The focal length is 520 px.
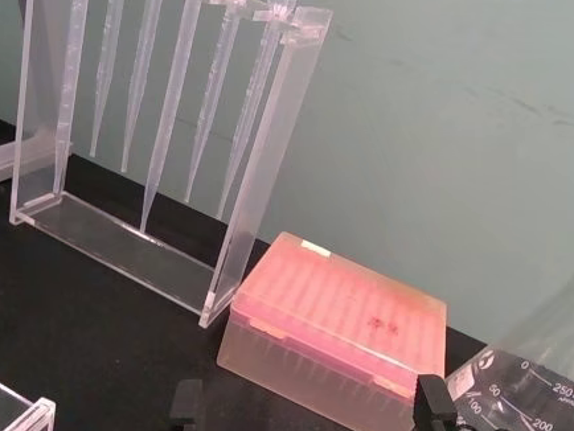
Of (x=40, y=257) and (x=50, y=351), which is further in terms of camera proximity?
(x=40, y=257)

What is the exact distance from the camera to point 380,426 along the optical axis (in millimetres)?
279

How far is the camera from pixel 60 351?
0.269m

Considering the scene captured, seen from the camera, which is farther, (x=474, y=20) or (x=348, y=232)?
(x=348, y=232)

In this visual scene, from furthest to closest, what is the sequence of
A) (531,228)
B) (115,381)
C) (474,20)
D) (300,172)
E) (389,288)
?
1. (300,172)
2. (531,228)
3. (474,20)
4. (389,288)
5. (115,381)

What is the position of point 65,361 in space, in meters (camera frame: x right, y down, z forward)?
(-0.115, 0.076, 0.264)

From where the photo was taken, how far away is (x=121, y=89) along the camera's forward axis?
2.549ft

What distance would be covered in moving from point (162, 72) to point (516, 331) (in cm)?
61.5

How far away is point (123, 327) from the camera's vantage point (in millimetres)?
297

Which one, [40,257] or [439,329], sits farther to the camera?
[40,257]

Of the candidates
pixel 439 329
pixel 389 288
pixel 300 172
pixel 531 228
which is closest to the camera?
pixel 439 329

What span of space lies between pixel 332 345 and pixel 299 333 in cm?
1.8

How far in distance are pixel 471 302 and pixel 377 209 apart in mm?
184

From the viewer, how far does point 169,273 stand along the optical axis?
0.352 meters

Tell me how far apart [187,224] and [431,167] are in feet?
1.225

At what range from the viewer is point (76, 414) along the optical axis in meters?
0.240

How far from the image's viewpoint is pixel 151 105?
0.772 metres

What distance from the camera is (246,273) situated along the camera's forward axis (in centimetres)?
41.4

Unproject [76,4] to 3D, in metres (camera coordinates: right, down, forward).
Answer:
(-0.118, -0.118, 0.290)

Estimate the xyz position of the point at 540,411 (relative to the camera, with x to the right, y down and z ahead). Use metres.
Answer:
(0.126, 0.098, 0.258)

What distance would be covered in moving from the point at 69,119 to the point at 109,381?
0.544 ft

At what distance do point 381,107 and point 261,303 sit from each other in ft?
1.476

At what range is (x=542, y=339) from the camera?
265 millimetres
